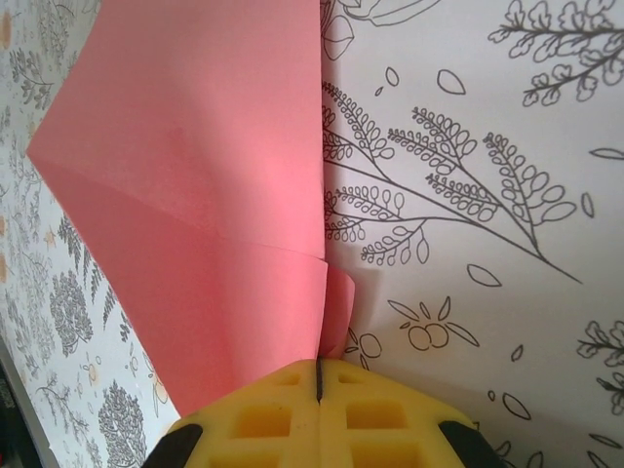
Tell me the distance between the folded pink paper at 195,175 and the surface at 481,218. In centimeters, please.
Around 9.1 centimeters, point to point.

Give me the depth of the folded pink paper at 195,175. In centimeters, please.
Roughly 12.6 centimeters.

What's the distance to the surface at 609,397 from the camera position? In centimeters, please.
Around 5.9 centimeters.

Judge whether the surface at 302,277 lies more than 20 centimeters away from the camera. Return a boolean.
False

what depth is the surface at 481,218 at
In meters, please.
The camera is 0.070 meters from the surface at 481,218.

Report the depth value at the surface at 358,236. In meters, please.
0.088 meters, roughly.

